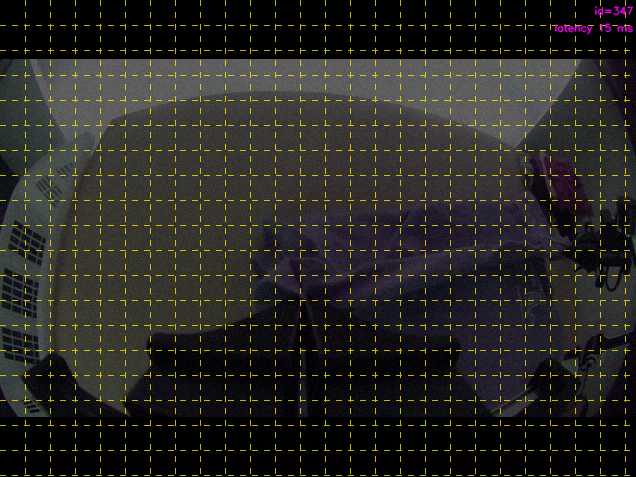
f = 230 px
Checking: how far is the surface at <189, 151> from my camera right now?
~0.255 meters.
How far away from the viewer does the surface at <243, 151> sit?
~0.263 meters.
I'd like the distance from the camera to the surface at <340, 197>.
~0.252 meters.
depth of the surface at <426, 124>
~0.359 meters.
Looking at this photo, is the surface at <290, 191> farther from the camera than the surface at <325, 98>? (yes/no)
No.
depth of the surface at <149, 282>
~0.187 meters.
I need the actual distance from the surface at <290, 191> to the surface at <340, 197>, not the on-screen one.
~0.056 meters.
